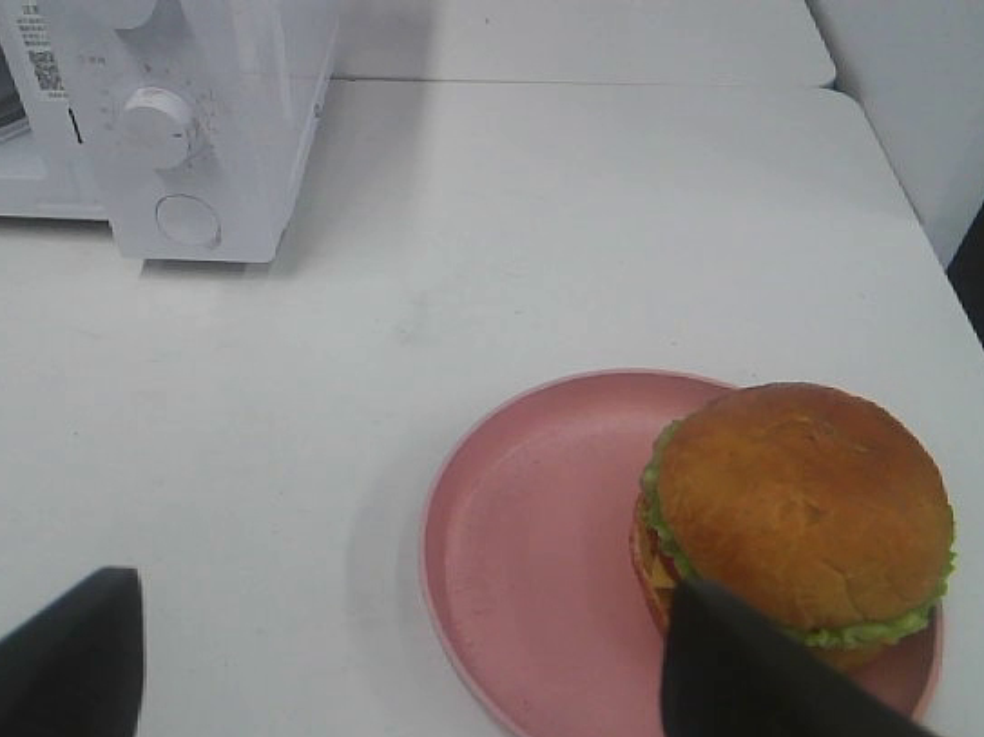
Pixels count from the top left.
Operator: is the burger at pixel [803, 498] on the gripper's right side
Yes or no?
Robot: Yes
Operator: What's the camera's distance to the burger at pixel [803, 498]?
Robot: 292 millimeters
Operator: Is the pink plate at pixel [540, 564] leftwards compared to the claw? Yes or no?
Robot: No
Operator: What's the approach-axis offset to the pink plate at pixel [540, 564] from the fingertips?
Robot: 233 millimeters
